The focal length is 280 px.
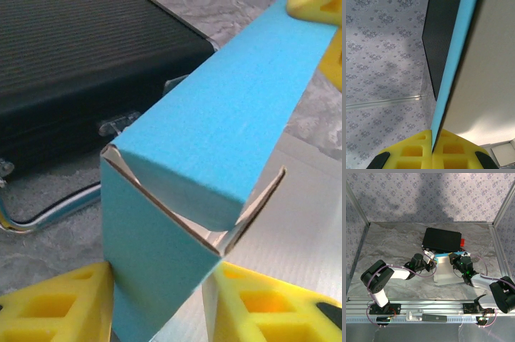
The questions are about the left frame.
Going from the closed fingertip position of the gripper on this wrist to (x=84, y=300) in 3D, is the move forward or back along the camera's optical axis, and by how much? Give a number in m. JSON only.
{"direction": "back", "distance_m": 0.028}

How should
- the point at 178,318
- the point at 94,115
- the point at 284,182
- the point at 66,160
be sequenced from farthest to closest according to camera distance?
the point at 284,182, the point at 66,160, the point at 94,115, the point at 178,318

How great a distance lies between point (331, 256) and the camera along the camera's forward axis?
0.202 meters

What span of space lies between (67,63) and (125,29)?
64 mm

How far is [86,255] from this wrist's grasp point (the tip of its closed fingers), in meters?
0.088

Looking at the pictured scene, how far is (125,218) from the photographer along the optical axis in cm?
6.8

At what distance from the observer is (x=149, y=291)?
8.3 cm

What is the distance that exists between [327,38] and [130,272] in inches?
3.87

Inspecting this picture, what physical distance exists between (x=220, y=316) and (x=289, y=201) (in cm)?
17.9

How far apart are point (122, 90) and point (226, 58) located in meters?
0.111

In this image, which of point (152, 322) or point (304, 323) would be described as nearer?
point (304, 323)

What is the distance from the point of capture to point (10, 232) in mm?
153

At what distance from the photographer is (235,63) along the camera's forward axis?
83 millimetres

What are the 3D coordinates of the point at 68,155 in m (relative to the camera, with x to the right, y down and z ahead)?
(-0.073, -0.011, 0.194)

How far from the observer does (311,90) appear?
1.125 feet

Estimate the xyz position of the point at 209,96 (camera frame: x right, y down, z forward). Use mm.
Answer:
(10, -19, 72)

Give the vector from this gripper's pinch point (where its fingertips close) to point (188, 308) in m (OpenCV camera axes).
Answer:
(0.015, 0.044, 0.068)

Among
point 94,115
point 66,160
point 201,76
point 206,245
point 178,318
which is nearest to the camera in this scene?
point 206,245

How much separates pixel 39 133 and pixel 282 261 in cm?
17.7

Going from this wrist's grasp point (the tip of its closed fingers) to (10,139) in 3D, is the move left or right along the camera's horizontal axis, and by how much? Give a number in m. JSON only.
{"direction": "left", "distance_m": 0.085}

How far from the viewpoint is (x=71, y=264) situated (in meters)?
0.160

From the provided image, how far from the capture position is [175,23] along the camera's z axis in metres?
0.235

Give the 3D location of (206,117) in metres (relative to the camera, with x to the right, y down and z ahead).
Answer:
(0.008, -0.013, 0.067)

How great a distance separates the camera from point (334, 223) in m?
0.222

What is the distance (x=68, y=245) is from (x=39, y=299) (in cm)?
10.4

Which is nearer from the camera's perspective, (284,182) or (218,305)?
(218,305)

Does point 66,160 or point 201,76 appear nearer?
point 201,76
